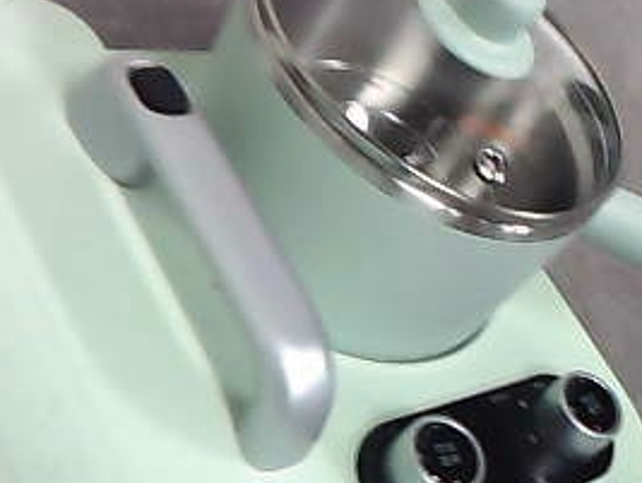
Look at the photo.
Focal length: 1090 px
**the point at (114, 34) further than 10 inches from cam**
yep

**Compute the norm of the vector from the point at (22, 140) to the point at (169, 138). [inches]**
2.1

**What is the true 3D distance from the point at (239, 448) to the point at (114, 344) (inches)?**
1.9

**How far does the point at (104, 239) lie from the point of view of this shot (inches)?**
14.2

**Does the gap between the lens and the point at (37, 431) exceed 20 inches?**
nope

